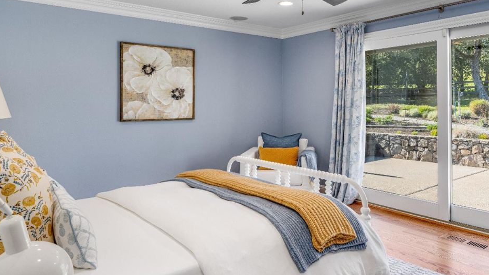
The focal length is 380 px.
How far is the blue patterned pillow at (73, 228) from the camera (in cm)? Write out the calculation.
Edges: (59, 183), (76, 268)
True size ≈ 34.8 cm
Size in pixels = √((76 − 59)² + (268 − 183)²) = 87 px
Distance = focal length × true size / size in pixels = 380 × 34.8 / 87 = 152.0 cm
